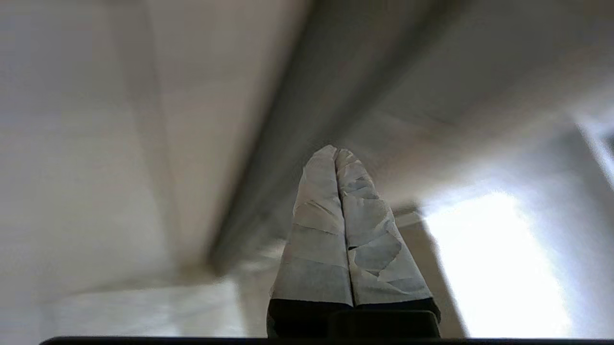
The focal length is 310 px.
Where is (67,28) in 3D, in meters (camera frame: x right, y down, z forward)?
(-0.139, -0.086, 0.180)

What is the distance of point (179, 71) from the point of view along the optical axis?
22.3 centimetres

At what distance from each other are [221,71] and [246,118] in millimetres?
67

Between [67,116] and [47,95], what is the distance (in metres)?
0.03

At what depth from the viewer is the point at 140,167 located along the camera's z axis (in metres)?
0.36

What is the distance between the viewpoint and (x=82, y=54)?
19.9cm

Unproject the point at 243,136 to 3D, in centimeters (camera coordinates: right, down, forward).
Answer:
(-6.4, -4.1, 31.9)

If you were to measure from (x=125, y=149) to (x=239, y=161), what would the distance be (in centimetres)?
11.9

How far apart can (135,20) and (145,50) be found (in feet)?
0.08

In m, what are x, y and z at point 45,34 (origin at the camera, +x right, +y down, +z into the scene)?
(-0.153, -0.083, 0.182)

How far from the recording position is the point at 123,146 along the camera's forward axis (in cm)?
31.2

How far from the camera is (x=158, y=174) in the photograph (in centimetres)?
38.1

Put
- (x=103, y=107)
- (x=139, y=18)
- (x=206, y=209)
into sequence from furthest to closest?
(x=206, y=209), (x=103, y=107), (x=139, y=18)

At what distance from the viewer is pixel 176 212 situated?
0.52m

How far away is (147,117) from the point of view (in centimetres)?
26.9

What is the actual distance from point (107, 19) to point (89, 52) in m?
0.03

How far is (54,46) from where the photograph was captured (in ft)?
0.62

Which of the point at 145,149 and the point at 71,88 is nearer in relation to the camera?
the point at 71,88

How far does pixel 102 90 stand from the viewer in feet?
0.76

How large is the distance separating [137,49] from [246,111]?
100 mm

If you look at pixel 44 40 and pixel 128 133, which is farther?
pixel 128 133

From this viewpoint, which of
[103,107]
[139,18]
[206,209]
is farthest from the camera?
[206,209]

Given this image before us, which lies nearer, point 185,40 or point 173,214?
point 185,40
